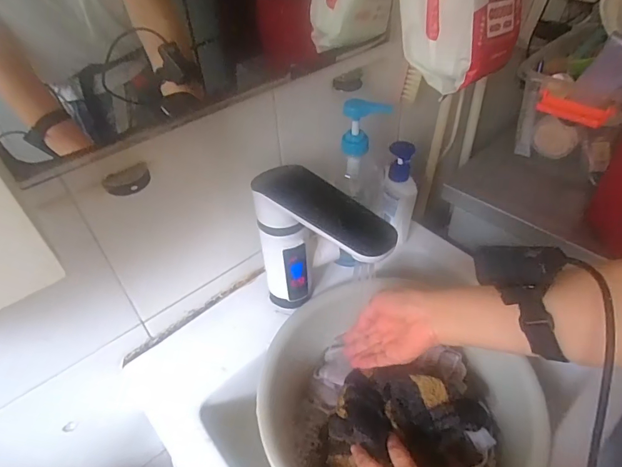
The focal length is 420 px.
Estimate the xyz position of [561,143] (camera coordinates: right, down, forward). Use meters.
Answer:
(0.399, -0.144, 0.669)

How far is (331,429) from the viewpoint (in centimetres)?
53.7

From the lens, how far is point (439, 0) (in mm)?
469

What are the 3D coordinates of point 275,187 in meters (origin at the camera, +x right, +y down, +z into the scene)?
(-0.039, -0.052, 0.477)

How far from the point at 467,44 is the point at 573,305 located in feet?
1.024

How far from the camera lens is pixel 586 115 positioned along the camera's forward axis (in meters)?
0.587

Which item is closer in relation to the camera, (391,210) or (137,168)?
(137,168)

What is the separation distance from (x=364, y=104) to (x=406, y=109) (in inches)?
9.27

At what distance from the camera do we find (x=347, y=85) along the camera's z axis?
57.2 centimetres

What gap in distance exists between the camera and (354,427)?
1.631 feet

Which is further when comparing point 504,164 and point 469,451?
point 504,164

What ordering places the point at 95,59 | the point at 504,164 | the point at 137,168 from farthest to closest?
the point at 95,59
the point at 504,164
the point at 137,168

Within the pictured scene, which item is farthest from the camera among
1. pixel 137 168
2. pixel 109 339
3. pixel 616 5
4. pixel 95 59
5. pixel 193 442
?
pixel 95 59

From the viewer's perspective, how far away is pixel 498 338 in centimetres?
38.9

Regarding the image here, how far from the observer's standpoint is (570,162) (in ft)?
2.219

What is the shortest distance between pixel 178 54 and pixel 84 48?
23.0 centimetres

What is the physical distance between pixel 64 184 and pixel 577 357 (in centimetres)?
48.1

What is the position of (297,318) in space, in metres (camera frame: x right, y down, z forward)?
(-0.019, 0.121, 0.599)

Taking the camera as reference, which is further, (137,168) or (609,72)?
(609,72)

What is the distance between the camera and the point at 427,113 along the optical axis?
724mm

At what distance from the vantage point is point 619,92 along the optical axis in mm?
558

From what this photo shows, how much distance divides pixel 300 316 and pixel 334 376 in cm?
9.8

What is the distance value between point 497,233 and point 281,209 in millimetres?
390
